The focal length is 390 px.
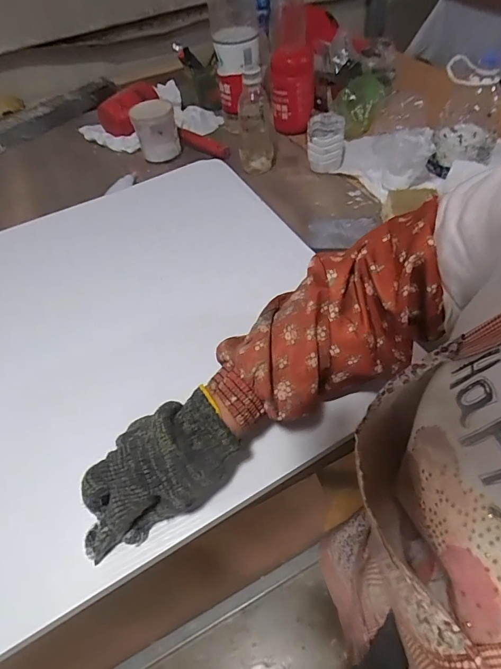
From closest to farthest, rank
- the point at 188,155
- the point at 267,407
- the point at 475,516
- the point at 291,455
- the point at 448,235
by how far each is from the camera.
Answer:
the point at 475,516 → the point at 448,235 → the point at 267,407 → the point at 291,455 → the point at 188,155

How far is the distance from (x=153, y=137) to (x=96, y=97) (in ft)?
1.24

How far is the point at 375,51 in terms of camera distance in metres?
0.85

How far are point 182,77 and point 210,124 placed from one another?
1.087ft

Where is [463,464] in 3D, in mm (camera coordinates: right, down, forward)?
(112, 69, 208)

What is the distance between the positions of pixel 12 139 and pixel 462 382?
3.512 feet

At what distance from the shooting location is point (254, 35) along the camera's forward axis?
699 mm

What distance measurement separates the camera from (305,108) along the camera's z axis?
0.77 meters

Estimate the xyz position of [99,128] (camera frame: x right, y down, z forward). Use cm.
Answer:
(-32.9, -45.1, 86.3)

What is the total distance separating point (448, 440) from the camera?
0.22m

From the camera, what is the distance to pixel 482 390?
0.682 ft

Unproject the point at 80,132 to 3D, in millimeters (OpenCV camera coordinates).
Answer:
(-382, -452, 887)

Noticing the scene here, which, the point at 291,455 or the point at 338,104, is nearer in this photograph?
the point at 291,455

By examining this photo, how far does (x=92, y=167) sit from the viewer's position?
2.818ft

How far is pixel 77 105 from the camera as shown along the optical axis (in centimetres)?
97.0

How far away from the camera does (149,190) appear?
67.7 cm

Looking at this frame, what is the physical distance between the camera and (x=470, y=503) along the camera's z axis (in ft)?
0.66

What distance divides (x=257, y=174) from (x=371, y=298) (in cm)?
49.0

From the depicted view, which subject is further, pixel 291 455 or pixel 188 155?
pixel 188 155

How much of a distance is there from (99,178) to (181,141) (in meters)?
0.22

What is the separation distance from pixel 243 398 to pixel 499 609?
0.19 metres

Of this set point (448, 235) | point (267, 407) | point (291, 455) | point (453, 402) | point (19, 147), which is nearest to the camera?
point (453, 402)

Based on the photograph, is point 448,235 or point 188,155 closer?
point 448,235
